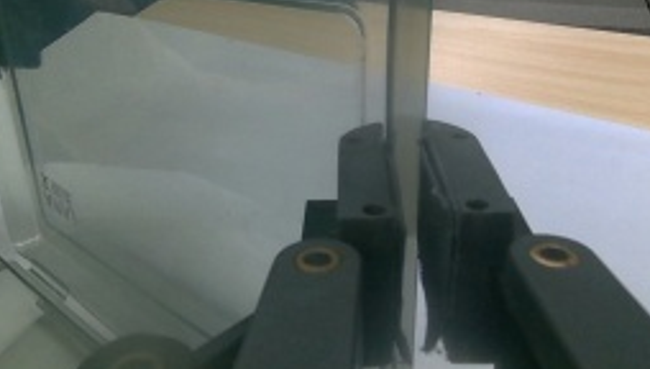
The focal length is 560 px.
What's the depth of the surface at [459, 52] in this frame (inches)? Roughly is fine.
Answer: Around 14 in.
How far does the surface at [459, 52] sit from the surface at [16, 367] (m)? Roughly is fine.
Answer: approx 0.30 m
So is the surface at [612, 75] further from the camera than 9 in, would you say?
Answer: Yes.
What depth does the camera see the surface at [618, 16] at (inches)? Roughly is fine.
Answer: The depth is 55 in.
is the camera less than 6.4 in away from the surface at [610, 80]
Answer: No.
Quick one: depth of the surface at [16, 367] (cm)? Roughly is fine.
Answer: It's 25 cm away.
